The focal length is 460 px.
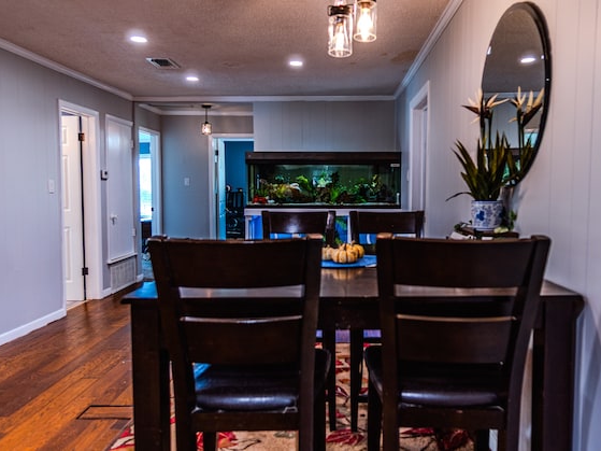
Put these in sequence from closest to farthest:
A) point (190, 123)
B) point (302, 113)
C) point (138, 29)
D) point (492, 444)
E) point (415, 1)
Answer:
point (492, 444), point (415, 1), point (138, 29), point (302, 113), point (190, 123)

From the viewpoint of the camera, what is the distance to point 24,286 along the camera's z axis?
12.4ft

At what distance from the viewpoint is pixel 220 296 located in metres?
1.22

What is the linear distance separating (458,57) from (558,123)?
1.35 meters

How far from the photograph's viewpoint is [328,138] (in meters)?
5.54

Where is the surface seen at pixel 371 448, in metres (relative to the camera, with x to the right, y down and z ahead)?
(0.22, 0.70, 1.44)

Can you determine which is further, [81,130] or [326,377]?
[81,130]

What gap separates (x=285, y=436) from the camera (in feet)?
6.87

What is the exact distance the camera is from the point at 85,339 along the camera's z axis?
3587 millimetres

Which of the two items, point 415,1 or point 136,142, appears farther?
point 136,142

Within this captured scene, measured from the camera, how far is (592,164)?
4.25 ft

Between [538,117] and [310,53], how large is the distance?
2399 mm

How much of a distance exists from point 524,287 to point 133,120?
559 centimetres

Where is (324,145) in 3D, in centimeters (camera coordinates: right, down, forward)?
(29, -97, 554)

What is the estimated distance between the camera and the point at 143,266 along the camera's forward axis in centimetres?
705

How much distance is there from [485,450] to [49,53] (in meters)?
4.13

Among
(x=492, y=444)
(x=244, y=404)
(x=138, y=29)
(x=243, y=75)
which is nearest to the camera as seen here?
(x=244, y=404)

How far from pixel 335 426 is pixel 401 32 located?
2.57m

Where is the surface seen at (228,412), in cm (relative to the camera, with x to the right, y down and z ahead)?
(-19, 48, 119)

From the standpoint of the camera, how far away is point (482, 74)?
7.34 ft

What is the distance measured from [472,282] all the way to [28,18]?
327 cm

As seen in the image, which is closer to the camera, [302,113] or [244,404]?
[244,404]

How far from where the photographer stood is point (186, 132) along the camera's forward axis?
22.7ft
